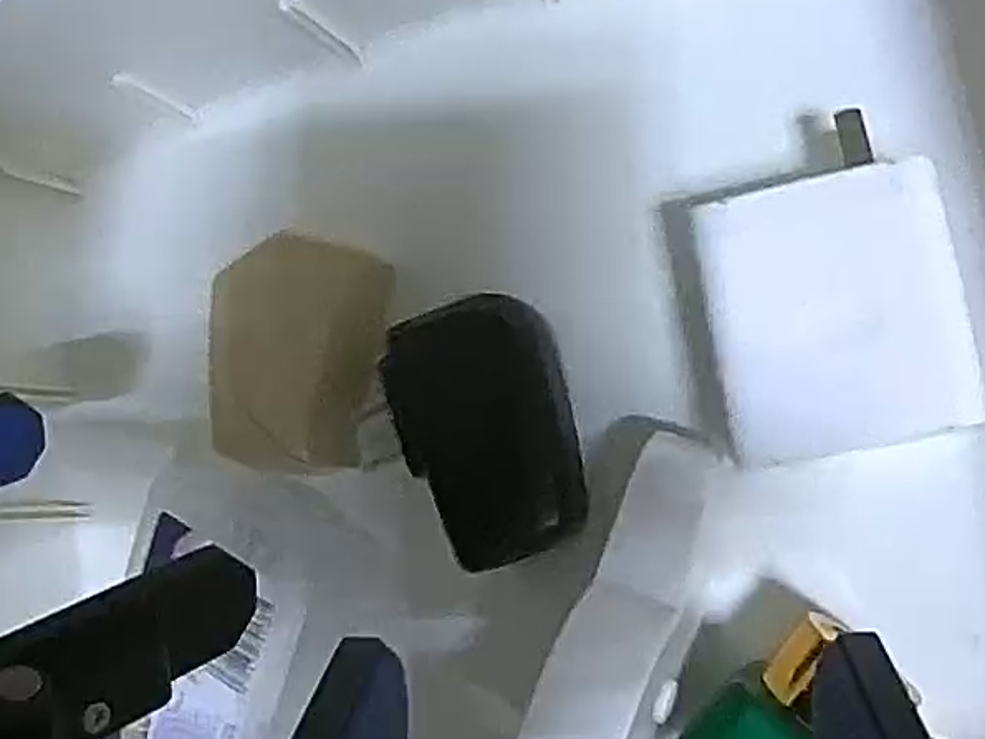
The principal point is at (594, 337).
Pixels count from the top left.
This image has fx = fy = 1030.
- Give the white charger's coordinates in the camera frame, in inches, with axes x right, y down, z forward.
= [1.7, -0.7, 7.6]
